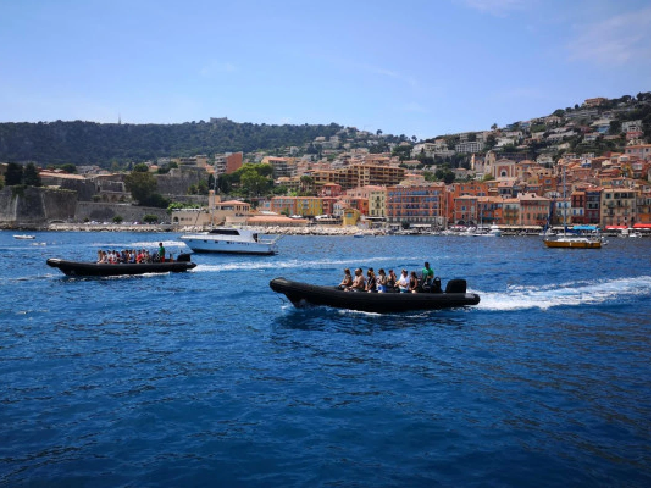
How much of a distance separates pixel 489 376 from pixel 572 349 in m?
4.04

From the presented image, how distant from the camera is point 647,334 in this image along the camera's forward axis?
17.4 m

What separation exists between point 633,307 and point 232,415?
63.0 ft

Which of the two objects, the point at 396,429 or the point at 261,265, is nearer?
the point at 396,429

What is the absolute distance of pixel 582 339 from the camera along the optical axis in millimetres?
16602

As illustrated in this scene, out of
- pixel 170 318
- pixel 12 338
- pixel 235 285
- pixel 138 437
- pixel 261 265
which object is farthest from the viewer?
pixel 261 265

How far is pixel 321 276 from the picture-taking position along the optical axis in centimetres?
3378

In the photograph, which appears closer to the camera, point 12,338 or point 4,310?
point 12,338

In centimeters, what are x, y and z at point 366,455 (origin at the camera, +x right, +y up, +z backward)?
(66, -339, -861)

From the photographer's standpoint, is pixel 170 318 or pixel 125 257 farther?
pixel 125 257

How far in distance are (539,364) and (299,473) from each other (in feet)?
27.1

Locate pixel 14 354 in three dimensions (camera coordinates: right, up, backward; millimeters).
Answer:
(-8198, -2921, -14106)

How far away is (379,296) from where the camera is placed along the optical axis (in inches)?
764

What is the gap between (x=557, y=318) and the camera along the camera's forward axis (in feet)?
66.1

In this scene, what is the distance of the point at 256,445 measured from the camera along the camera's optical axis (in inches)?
352

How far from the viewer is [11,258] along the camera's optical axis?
44717mm

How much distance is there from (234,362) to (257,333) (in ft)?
11.4

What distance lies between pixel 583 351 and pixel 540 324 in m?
3.81

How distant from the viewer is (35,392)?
11161 mm

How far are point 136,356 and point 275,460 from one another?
699cm

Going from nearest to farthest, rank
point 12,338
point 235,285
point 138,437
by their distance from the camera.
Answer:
point 138,437 → point 12,338 → point 235,285

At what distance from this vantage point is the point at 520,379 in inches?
493

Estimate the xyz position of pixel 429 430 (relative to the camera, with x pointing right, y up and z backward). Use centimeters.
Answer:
(185, -333, -961)
